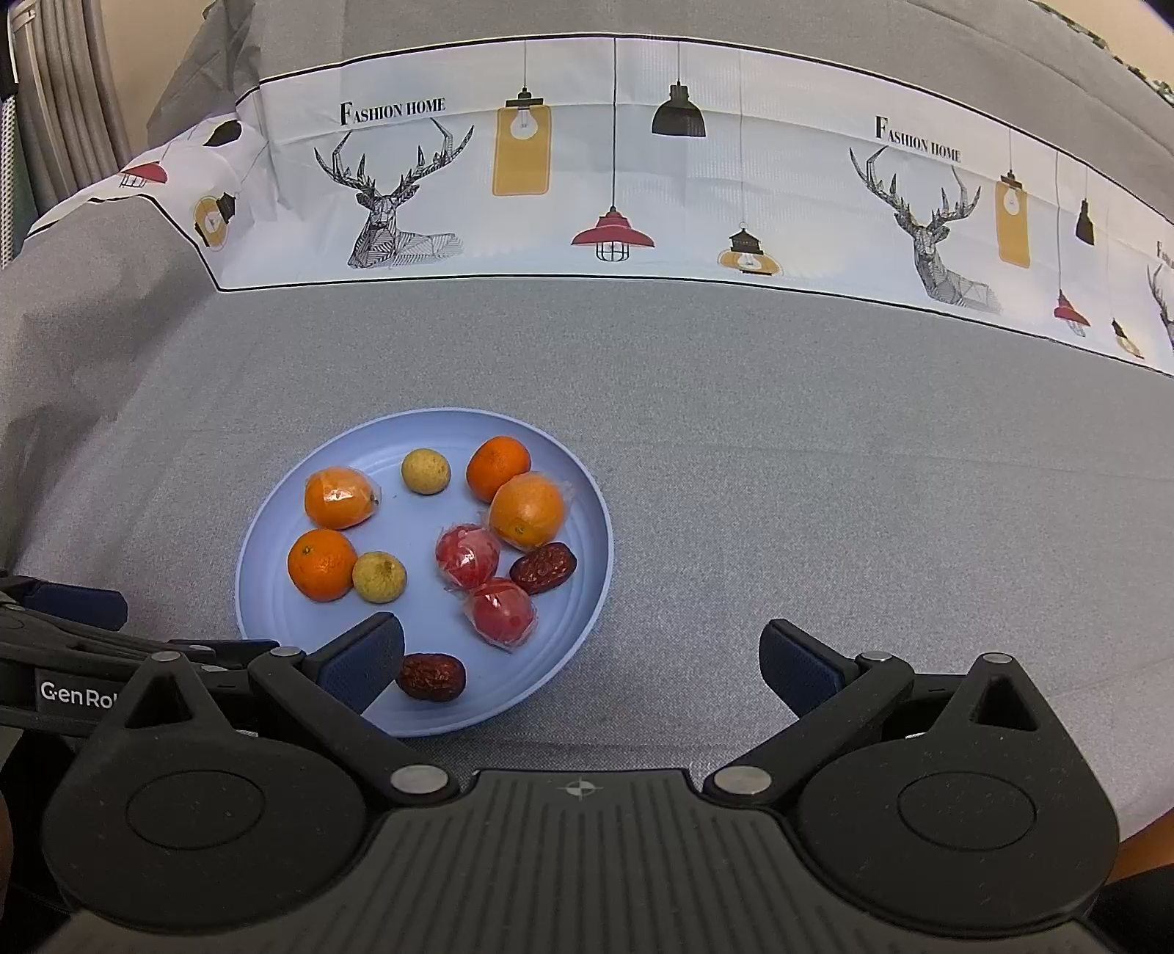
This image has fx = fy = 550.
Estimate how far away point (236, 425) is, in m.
0.36
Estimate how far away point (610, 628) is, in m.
0.26
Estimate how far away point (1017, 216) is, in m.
0.47
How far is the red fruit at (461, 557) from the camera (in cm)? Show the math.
Actual size ≈ 3.1 cm
Opposite edges: (439, 569), (496, 540)
Apparent size = √((496 - 439)² + (569 - 540)²) = 64 px
Depth = focal length × actual size / apparent size = 550 × 3.1 / 64 = 26.6 cm
